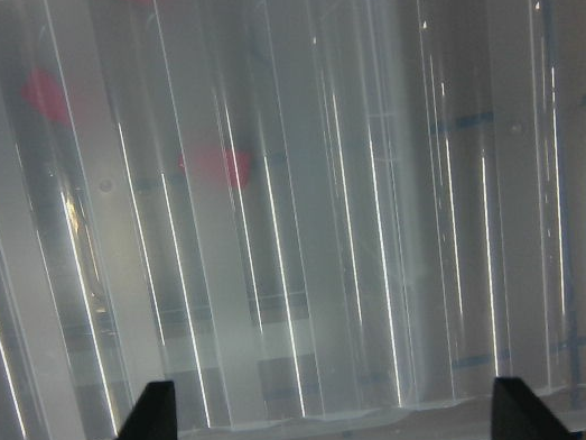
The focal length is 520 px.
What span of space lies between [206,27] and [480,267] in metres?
0.22

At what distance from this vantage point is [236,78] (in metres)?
0.30

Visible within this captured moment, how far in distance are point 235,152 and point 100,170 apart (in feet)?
0.28

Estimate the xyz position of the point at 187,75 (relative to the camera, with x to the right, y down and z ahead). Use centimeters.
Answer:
(-6.2, -8.5, 30.2)

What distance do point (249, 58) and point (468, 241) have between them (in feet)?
0.57

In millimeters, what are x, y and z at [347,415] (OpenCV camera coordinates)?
(37, 131, 352)

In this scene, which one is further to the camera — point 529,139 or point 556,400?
point 556,400

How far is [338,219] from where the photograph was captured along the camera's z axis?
323 mm

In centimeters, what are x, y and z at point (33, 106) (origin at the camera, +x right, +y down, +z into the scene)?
(-15.6, -6.8, 30.9)

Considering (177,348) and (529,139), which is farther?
(177,348)

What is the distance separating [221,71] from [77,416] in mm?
250

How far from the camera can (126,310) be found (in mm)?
339

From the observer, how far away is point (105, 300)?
0.34 metres

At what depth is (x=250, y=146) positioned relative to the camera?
1.028 ft

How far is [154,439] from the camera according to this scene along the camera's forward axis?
0.12 metres

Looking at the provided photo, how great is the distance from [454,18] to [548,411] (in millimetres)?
232

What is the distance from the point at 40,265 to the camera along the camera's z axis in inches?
13.11

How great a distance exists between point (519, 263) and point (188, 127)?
221 mm

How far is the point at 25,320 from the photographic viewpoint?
342 mm

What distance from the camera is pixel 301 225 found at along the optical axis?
0.32 metres
